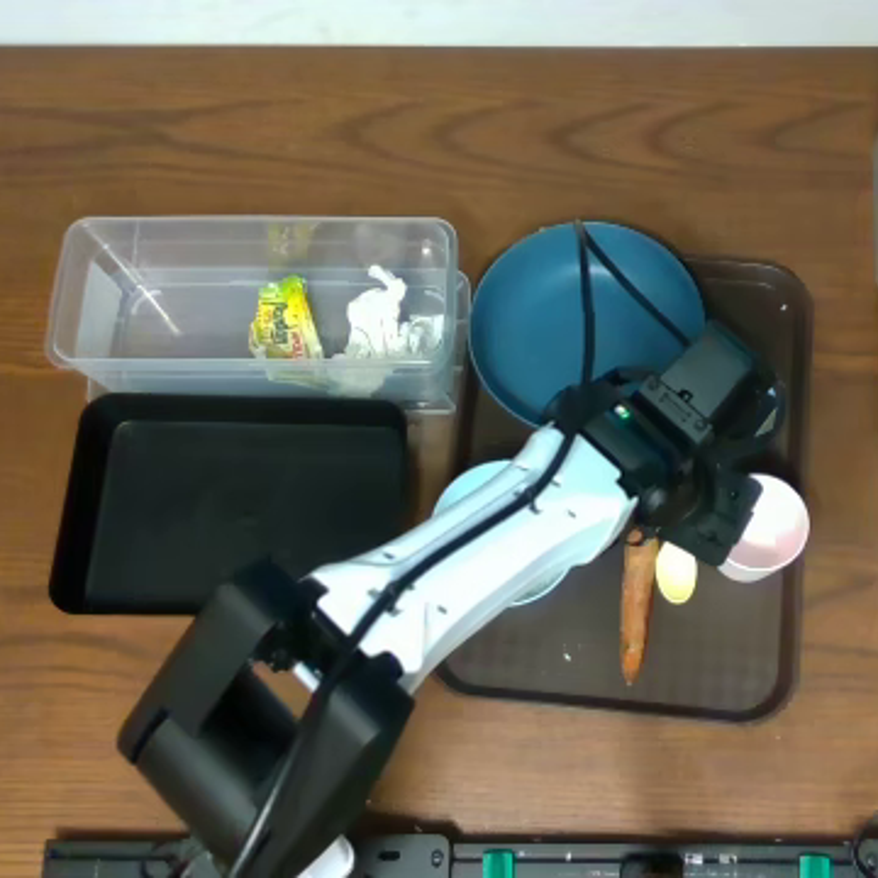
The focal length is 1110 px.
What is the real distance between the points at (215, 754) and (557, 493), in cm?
19.3
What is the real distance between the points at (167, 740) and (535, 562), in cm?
17.6
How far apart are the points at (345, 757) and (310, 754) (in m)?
0.02
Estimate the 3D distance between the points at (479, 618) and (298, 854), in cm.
12.4
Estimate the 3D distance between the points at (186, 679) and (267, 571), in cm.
5.6
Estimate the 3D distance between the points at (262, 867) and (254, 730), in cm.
5.5
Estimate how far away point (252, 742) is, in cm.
46.5
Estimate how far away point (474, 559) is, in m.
0.50
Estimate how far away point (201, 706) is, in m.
0.45
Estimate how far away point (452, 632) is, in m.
0.49
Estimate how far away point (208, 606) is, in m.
0.45
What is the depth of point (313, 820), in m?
0.44
